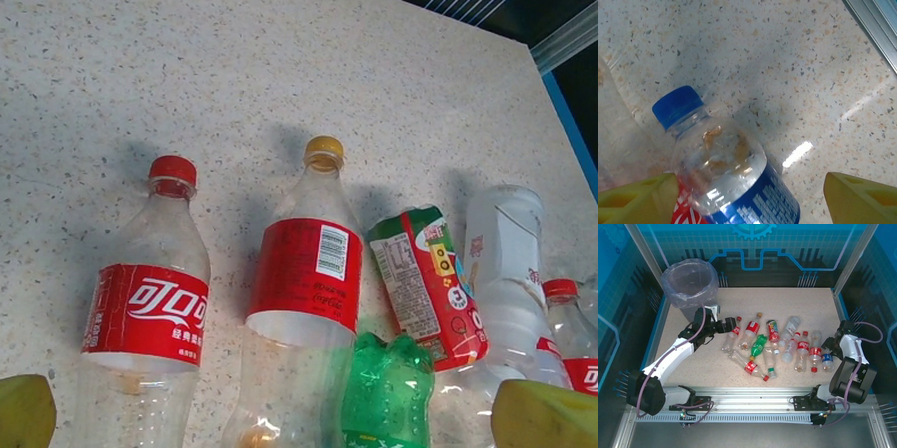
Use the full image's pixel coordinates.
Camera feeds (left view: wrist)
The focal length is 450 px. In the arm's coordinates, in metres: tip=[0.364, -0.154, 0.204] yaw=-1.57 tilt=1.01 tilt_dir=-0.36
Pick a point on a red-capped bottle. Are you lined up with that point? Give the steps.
Red-capped bottle: at (146, 342)
Spot straight below the gripper: (121, 424)
Offset right in the image ≈ 0.003 m
Offset up in the image ≈ 0.036 m
Image right, in the arm's axes = (cos(yaw), sin(yaw)) = (cos(-1.57), sin(-1.57)) = (0.001, -1.000)
Image up, in the arm's axes = (-sin(yaw), cos(yaw)) = (1.000, 0.001)
Move = offset right × image right + offset up × image up = 0.003 × (0.001, -1.000) + 0.036 × (1.000, 0.001) = (0.036, -0.003) m
Goal = tip + move = (0.364, -0.154) + (0.036, -0.003) = (0.400, -0.157) m
Distance to move = √(0.036² + (-0.003)²) = 0.036 m
Lined up (within 0.02 m)? 0.036 ≥ 0.02, so no
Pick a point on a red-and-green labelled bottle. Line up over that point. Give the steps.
Red-and-green labelled bottle: at (425, 286)
Spot straight below the gripper: (121, 424)
Offset right in the image ≈ 0.197 m
Offset up in the image ≈ 0.098 m
Image right, in the arm's axes = (cos(yaw), sin(yaw)) = (cos(-1.57), sin(-1.57)) = (0.001, -1.000)
Image up, in the arm's axes = (-sin(yaw), cos(yaw)) = (1.000, 0.001)
Move = offset right × image right + offset up × image up = 0.197 × (0.001, -1.000) + 0.098 × (1.000, 0.001) = (0.098, -0.197) m
Goal = tip + move = (0.364, -0.154) + (0.098, -0.197) = (0.462, -0.351) m
Distance to move = √(0.098² + (-0.197)²) = 0.220 m
Lined up before the move (within 0.02 m)? 0.220 ≥ 0.02, so no
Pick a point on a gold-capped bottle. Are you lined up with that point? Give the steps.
Gold-capped bottle: at (300, 308)
Spot straight below the gripper: (121, 424)
Offset right in the image ≈ 0.087 m
Offset up in the image ≈ 0.064 m
Image right, in the arm's axes = (cos(yaw), sin(yaw)) = (cos(-1.57), sin(-1.57)) = (0.001, -1.000)
Image up, in the arm's axes = (-sin(yaw), cos(yaw)) = (1.000, 0.001)
Move = offset right × image right + offset up × image up = 0.087 × (0.001, -1.000) + 0.064 × (1.000, 0.001) = (0.064, -0.087) m
Goal = tip + move = (0.364, -0.154) + (0.064, -0.087) = (0.428, -0.241) m
Distance to move = √(0.064² + (-0.087)²) = 0.108 m
Lined up (within 0.02 m)? 0.108 ≥ 0.02, so no
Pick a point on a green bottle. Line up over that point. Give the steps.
Green bottle: at (391, 422)
Spot straight below the gripper: (121, 424)
Offset right in the image ≈ 0.157 m
Offset up in the image ≈ 0.005 m
Image right, in the arm's axes = (cos(yaw), sin(yaw)) = (cos(-1.57), sin(-1.57)) = (0.001, -1.000)
Image up, in the arm's axes = (-sin(yaw), cos(yaw)) = (1.000, 0.001)
Move = offset right × image right + offset up × image up = 0.157 × (0.001, -1.000) + 0.005 × (1.000, 0.001) = (0.005, -0.157) m
Goal = tip + move = (0.364, -0.154) + (0.005, -0.157) = (0.369, -0.311) m
Distance to move = √(0.005² + (-0.157)²) = 0.157 m
Lined up before the move (within 0.02 m)? 0.157 ≥ 0.02, so no
